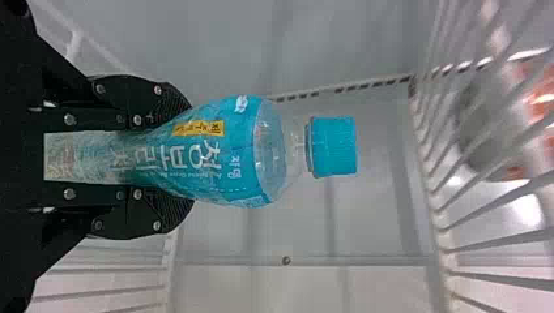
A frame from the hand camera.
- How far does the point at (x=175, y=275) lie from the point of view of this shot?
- around 32.5 centimetres
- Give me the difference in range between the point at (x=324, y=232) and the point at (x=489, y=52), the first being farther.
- around 18.5 centimetres
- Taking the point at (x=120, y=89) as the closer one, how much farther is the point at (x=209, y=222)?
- around 22.5 centimetres
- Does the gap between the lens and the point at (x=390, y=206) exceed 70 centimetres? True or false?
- false
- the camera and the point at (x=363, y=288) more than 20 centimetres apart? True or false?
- true
